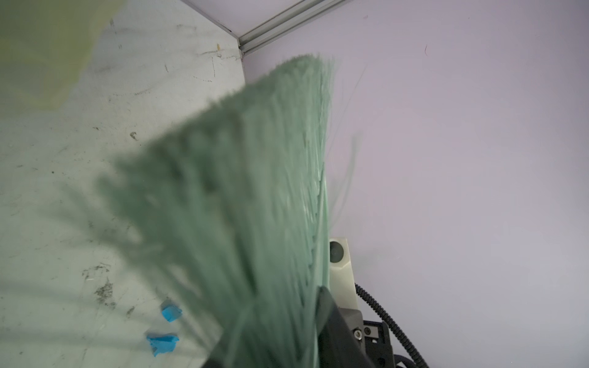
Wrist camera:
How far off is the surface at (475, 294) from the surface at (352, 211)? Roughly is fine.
30 centimetres
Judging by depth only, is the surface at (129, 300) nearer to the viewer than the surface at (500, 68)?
yes
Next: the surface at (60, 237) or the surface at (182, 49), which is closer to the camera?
the surface at (60, 237)
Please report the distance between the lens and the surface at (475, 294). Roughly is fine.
44 centimetres
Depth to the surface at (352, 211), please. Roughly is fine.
52 centimetres
